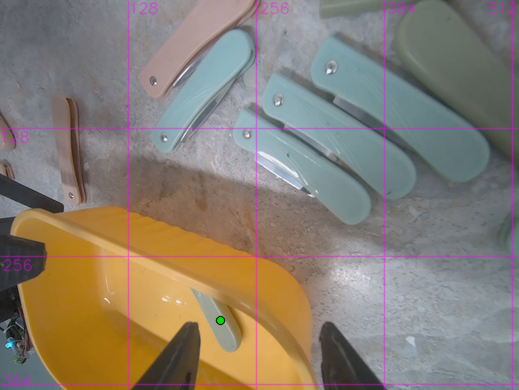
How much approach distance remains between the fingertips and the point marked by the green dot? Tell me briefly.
Roughly 5.9cm.
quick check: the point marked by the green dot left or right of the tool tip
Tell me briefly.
The point marked by the green dot? left.
